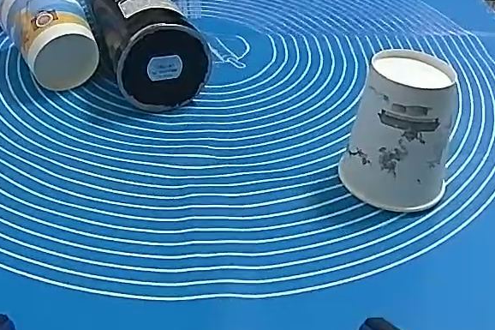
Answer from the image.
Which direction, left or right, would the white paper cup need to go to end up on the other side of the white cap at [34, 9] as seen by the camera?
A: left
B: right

A

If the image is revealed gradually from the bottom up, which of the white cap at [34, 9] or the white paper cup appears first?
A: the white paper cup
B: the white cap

A

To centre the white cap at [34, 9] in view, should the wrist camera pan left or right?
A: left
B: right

A

